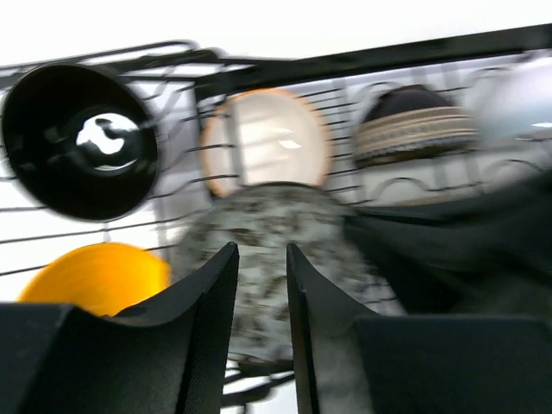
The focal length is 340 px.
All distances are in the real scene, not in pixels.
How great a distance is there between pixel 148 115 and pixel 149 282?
130 mm

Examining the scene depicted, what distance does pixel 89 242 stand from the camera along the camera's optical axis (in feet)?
1.202

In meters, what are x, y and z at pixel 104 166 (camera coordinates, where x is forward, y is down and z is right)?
(0.280, -0.035, -0.142)

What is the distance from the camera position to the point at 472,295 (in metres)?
0.107

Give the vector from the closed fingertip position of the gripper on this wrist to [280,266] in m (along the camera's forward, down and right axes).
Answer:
(0.084, 0.021, 0.010)

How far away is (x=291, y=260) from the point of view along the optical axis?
0.393ft

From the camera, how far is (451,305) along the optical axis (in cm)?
12.9

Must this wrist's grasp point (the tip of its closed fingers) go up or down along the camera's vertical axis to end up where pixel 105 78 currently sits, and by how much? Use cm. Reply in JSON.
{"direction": "up", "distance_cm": 10.6}

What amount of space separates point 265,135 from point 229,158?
2.06 inches

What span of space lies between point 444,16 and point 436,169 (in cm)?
18.2

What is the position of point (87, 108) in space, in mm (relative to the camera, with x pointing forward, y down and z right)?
(259, -78, -145)

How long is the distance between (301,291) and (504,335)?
62 mm

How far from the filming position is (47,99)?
23.8 centimetres

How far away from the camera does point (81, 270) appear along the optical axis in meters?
0.238

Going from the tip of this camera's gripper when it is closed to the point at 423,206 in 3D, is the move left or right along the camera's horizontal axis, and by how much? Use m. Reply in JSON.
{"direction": "right", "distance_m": 0.070}

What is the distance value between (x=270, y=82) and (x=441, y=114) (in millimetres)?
162

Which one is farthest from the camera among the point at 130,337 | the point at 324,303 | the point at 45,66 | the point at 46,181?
the point at 46,181

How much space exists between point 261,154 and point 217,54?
0.114 meters

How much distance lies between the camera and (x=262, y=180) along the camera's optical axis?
341mm

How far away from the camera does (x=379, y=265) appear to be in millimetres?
170

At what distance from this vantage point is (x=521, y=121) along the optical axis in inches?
11.10

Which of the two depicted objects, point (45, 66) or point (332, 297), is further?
point (45, 66)

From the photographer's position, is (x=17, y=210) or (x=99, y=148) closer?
(x=99, y=148)

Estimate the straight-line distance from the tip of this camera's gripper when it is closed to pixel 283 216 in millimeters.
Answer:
68

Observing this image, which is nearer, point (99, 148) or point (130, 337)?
point (130, 337)

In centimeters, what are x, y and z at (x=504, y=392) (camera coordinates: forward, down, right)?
(2.9, 1.6, 2.0)

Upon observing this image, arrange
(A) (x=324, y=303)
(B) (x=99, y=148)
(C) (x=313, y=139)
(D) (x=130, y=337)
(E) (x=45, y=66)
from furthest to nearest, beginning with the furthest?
(C) (x=313, y=139) > (B) (x=99, y=148) > (E) (x=45, y=66) > (A) (x=324, y=303) > (D) (x=130, y=337)
